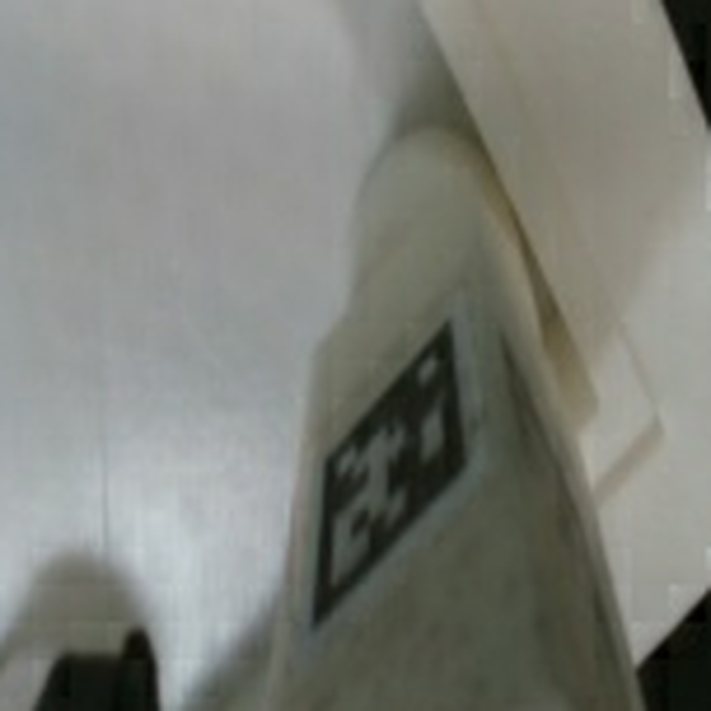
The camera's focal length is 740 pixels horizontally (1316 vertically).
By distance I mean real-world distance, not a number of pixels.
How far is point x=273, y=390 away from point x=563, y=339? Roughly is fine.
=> 0.06 m
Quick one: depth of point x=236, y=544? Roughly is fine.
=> 0.16 m
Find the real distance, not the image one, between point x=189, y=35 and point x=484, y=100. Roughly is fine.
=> 0.06 m
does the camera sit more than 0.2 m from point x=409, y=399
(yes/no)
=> no
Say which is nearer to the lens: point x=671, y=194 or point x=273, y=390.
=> point x=671, y=194
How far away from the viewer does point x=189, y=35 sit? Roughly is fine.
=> 0.13 m
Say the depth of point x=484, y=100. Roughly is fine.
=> 0.11 m
